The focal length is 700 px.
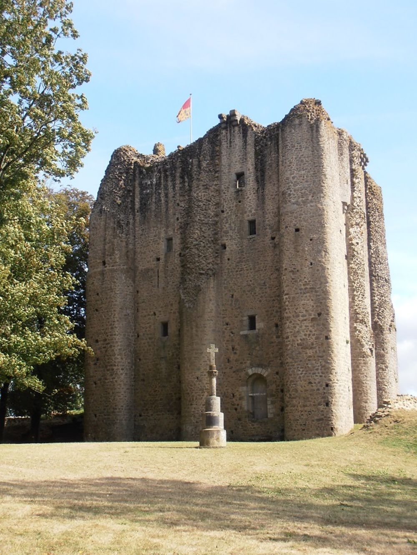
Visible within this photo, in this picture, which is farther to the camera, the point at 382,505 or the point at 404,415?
the point at 404,415

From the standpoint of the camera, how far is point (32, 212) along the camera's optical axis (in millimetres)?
22094

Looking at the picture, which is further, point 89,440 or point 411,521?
point 89,440

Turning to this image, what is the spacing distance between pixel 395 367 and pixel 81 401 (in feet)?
69.8

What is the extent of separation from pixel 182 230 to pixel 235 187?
314 cm

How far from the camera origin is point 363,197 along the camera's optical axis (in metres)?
32.7

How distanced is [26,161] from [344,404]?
1422 centimetres

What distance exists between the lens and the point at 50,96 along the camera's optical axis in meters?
20.9

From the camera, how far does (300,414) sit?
84.7ft

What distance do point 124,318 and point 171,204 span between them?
5.64 meters

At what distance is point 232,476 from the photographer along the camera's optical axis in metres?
15.1

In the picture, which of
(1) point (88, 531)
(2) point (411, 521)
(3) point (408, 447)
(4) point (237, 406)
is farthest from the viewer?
(4) point (237, 406)

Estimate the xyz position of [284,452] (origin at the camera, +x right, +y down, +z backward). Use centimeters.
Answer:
(206, 478, -1911)

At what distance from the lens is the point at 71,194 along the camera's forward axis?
37656 mm

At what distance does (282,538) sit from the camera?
945cm

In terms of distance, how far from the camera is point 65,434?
35.8m

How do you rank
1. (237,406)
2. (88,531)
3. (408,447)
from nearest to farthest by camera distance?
(88,531), (408,447), (237,406)

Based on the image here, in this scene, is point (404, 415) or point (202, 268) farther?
point (202, 268)

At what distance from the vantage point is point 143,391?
31125 mm

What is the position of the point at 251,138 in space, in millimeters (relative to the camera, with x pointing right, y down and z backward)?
(1855, -6026, -30453)

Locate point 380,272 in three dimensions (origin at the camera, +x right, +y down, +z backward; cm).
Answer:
(818, -24, -3338)

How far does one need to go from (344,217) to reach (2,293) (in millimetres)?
15054

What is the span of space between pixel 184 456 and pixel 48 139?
10059mm
